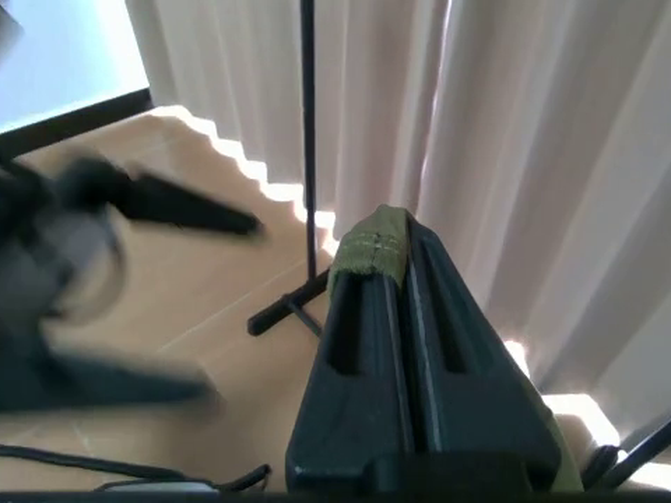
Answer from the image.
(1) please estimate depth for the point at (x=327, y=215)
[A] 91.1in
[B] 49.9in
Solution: B
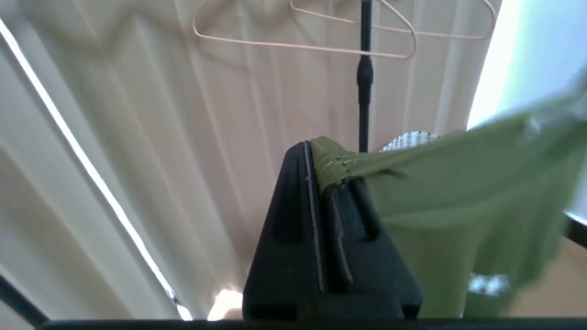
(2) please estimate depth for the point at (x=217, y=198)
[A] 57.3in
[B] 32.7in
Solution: B
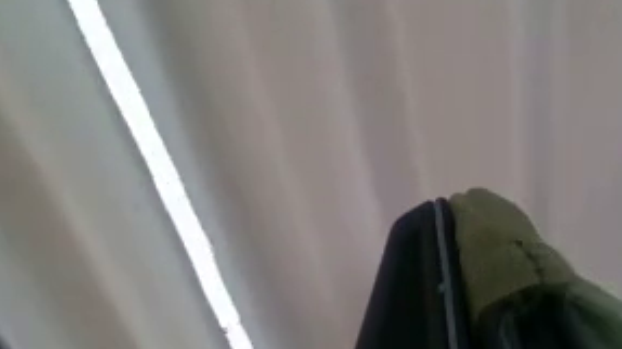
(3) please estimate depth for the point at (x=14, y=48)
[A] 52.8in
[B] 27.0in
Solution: B
